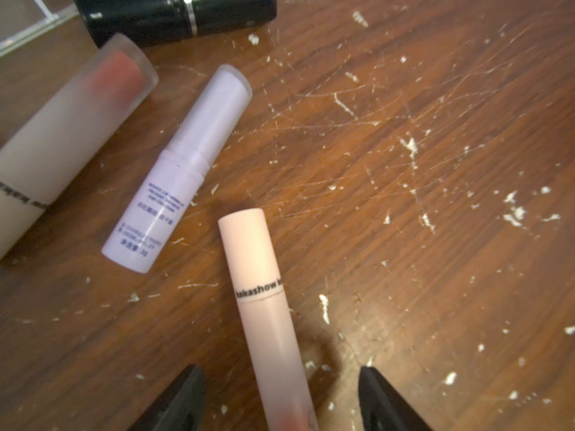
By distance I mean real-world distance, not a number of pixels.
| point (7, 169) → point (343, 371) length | 146 mm. |
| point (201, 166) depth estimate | 95 mm. |
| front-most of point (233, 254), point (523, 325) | Point (233, 254). |
